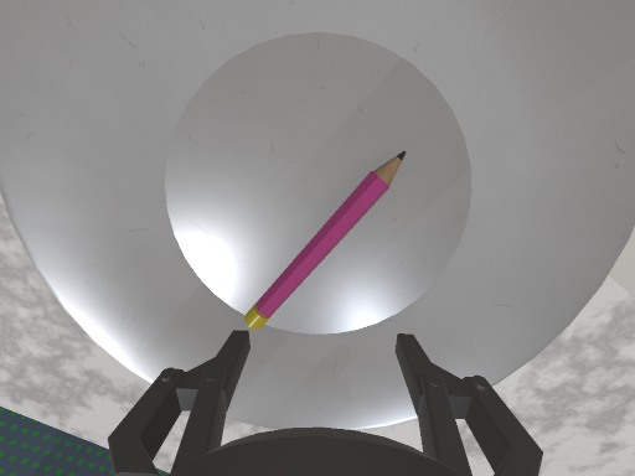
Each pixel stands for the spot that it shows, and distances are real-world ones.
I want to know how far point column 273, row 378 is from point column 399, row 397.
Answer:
roughly 6.9 centimetres
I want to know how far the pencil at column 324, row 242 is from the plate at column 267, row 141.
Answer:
roughly 4.9 centimetres
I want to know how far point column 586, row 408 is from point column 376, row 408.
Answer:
roughly 14.3 centimetres
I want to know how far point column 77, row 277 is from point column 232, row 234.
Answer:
roughly 6.9 centimetres
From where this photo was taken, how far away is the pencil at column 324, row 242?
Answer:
roughly 11.4 centimetres
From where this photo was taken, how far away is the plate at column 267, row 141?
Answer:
roughly 10.8 centimetres
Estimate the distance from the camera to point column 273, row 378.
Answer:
roughly 14.5 centimetres
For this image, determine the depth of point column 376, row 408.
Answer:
roughly 14.2 centimetres
